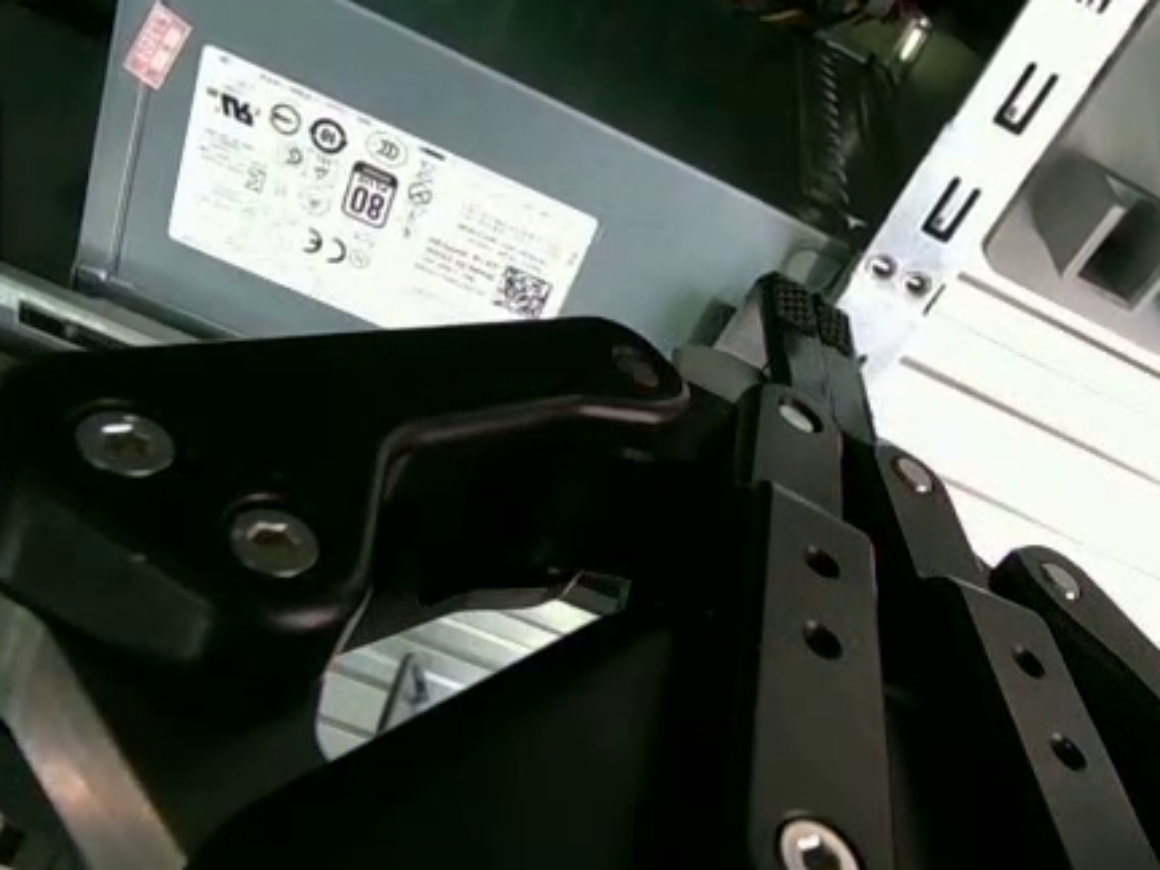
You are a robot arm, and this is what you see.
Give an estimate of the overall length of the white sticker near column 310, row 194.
About 0.077 m.
